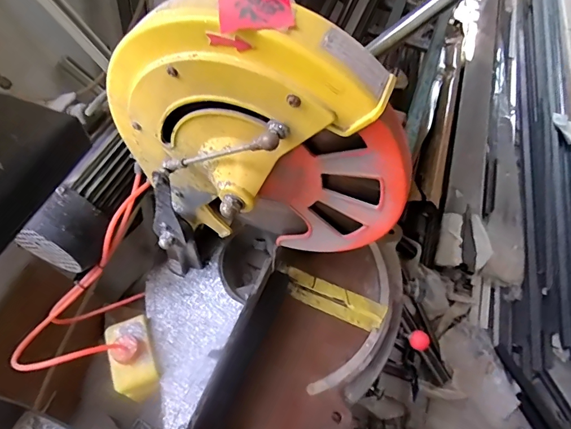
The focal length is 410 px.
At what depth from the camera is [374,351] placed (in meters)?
0.63

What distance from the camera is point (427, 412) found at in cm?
123.7

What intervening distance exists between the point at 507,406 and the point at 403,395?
0.33 metres

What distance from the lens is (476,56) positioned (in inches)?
84.89

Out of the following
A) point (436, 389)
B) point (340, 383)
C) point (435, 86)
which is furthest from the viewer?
point (435, 86)

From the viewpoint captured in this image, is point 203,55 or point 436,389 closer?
point 203,55

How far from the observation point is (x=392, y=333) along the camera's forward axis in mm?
657

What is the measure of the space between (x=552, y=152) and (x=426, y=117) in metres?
0.62

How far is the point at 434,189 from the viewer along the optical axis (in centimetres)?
157.9

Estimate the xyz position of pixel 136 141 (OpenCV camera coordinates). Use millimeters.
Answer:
(-167, -82, 459)

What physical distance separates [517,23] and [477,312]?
1787mm

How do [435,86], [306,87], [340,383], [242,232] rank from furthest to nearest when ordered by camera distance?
1. [435,86]
2. [242,232]
3. [340,383]
4. [306,87]

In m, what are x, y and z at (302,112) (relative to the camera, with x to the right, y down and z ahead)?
(0.013, -0.081, 0.322)

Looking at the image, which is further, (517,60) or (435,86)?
(517,60)

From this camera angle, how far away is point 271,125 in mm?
339

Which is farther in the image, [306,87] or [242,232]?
[242,232]

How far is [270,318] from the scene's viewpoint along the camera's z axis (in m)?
0.65

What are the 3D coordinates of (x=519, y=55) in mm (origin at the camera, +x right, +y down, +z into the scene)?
(1321, -901, 2307)

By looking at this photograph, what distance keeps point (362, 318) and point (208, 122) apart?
425 millimetres

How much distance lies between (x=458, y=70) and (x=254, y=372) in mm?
1956

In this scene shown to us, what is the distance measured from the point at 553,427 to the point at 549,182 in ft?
3.32

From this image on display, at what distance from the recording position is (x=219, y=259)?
2.153ft

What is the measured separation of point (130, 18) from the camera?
854 millimetres
